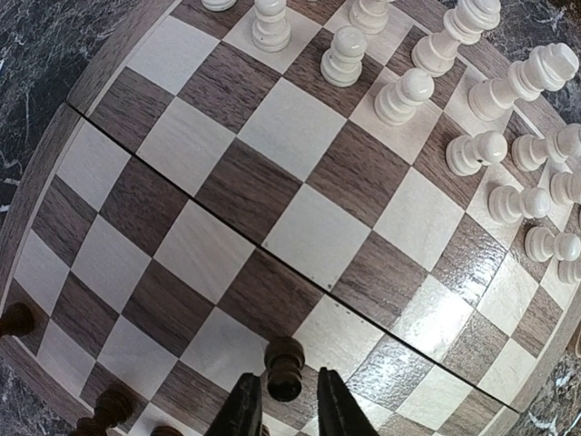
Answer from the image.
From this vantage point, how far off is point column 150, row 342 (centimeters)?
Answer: approx. 11.4 cm
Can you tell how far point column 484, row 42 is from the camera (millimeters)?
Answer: approx. 113 mm
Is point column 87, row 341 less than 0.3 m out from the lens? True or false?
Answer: true
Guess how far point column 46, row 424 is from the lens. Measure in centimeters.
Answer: approx. 14.1 cm
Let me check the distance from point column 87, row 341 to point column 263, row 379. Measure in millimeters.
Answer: approx. 81 mm
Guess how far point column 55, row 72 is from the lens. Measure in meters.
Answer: approx. 0.137 m
